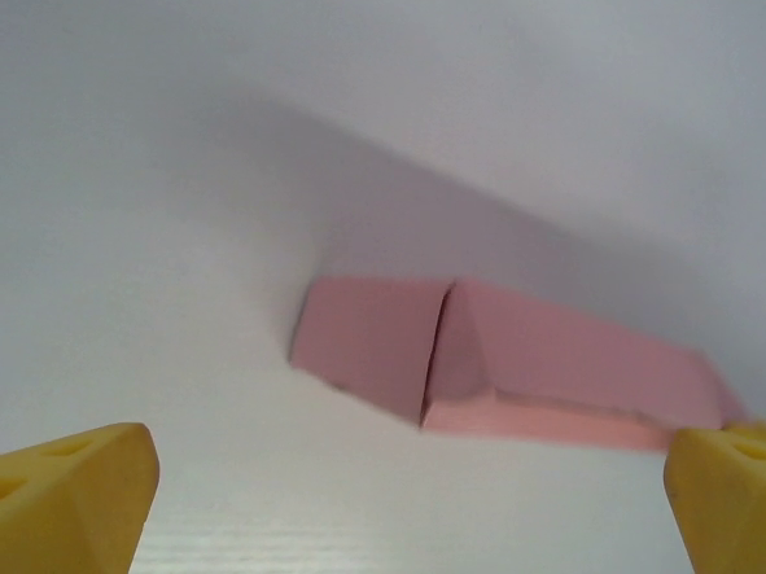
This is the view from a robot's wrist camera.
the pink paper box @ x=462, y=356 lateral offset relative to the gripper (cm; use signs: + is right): 1
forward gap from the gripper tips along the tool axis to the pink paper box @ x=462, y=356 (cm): 4
